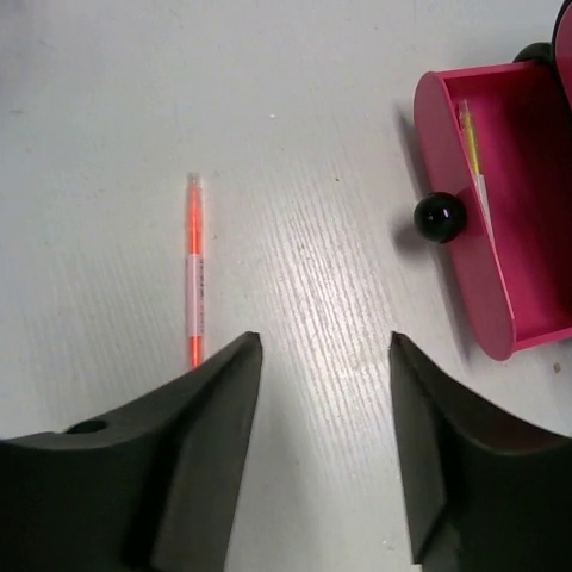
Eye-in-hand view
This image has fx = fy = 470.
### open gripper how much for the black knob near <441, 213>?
3.0cm

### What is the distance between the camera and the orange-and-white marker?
27.8cm

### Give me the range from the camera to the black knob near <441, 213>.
26.8cm

